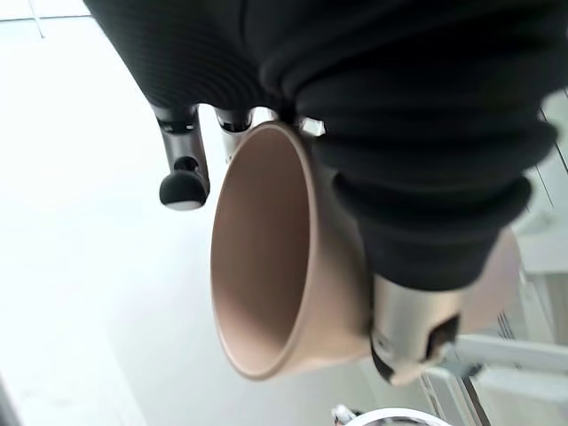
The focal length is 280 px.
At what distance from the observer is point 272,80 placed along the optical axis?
0.060 m

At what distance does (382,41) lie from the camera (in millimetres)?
43

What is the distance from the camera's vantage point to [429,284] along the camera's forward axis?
0.212ft

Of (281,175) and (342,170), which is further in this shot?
(281,175)

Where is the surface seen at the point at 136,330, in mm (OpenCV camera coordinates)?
(-416, 272, 749)

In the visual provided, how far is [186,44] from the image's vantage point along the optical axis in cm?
6.4

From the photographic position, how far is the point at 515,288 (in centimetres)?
13.4

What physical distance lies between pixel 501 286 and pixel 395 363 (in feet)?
0.298

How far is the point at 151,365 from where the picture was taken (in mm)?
743

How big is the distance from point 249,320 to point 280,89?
114 mm

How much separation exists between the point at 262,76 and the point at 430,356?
0.292 feet

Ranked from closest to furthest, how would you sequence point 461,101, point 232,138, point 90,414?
point 461,101 < point 232,138 < point 90,414

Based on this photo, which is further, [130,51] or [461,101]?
[130,51]

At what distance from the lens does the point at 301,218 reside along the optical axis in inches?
6.08

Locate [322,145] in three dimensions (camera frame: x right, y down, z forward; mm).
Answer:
(7, -19, 62)

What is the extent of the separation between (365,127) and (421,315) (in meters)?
0.050

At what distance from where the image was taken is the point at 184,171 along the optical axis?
14.9cm

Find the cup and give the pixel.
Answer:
[284,267]
